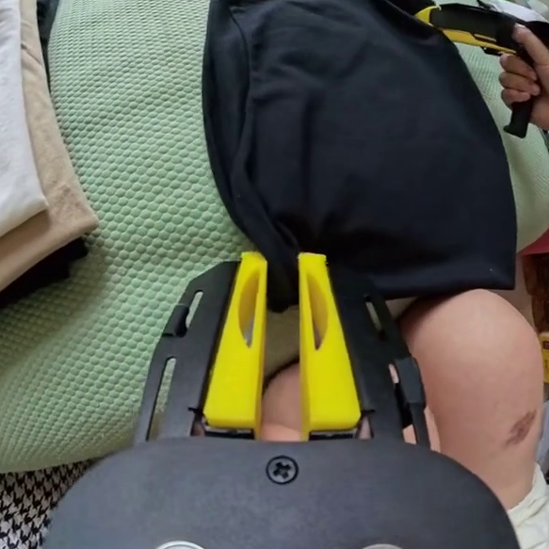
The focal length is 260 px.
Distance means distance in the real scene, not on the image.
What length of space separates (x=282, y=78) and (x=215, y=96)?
0.068 meters

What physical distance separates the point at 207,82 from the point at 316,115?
10.9 centimetres

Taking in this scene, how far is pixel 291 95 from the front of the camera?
21.4 cm

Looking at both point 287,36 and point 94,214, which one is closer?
point 94,214

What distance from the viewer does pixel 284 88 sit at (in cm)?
21.5

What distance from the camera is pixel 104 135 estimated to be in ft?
0.632

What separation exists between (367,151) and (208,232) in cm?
16.0

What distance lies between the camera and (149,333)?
0.660ft

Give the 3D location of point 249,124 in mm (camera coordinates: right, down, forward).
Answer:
(-24, -133, 213)

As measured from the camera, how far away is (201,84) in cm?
20.6

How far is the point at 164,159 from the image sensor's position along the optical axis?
7.95 inches

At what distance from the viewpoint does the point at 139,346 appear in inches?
7.86

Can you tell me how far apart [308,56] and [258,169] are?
149mm

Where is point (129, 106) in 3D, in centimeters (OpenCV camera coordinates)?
(-13.8, -15.4, 19.6)

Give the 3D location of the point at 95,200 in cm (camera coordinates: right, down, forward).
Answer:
(-15.3, -6.2, 19.0)

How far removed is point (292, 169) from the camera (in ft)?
0.686

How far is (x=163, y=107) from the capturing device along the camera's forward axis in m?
0.203

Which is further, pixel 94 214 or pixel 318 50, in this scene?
pixel 318 50

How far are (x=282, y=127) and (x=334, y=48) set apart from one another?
0.432 ft

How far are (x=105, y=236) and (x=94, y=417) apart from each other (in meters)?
0.164
